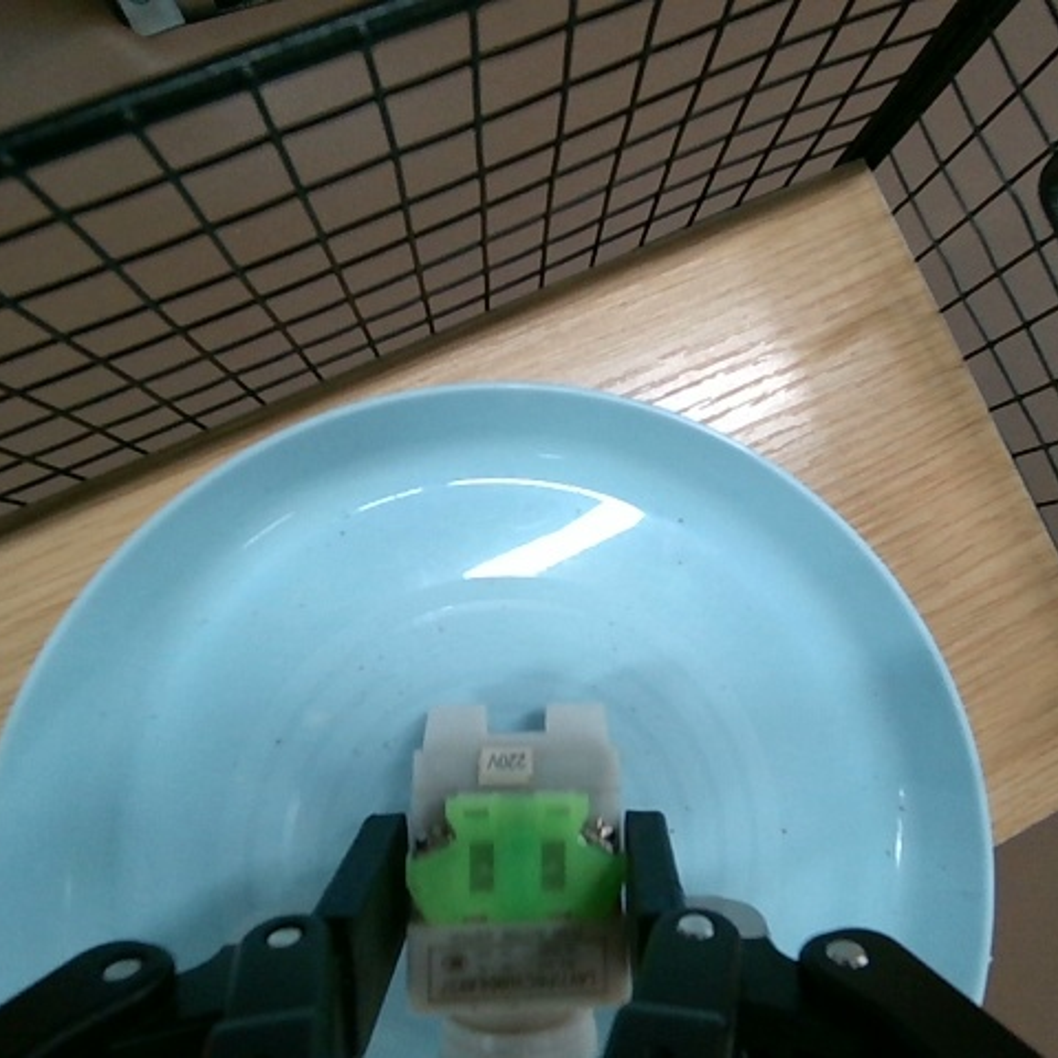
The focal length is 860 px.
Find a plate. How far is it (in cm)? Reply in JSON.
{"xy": [516, 549], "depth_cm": 17.8}
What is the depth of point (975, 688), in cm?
19.0
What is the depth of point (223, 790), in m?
0.17
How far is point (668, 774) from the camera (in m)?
0.18
